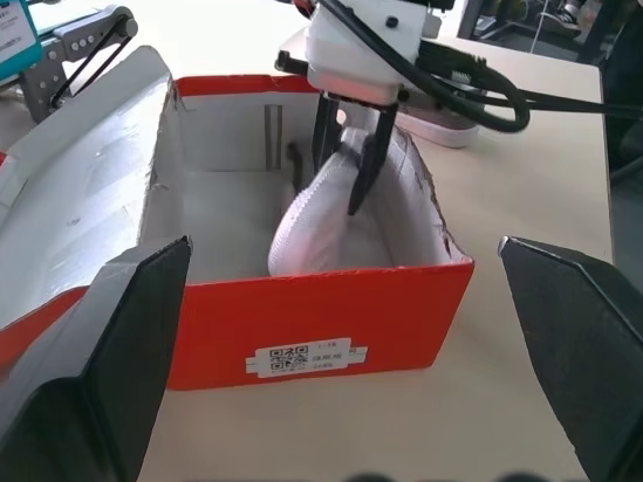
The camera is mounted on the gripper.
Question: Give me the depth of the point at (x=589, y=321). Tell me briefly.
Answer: The distance between the lens and the point at (x=589, y=321) is 2.9 inches.

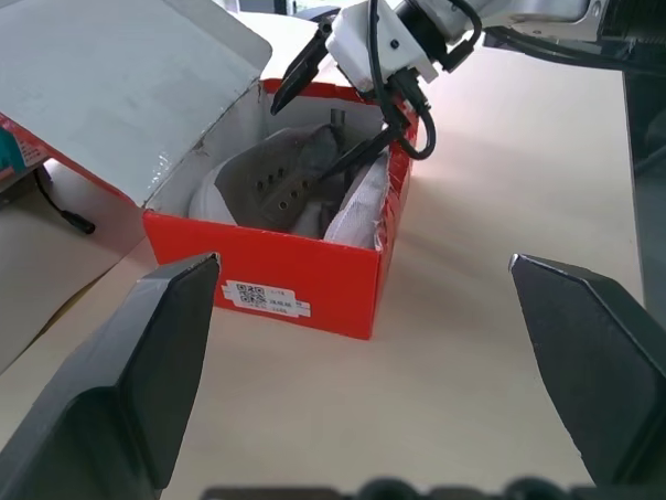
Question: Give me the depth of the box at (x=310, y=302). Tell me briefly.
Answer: The distance between the lens and the box at (x=310, y=302) is 10.6 inches.

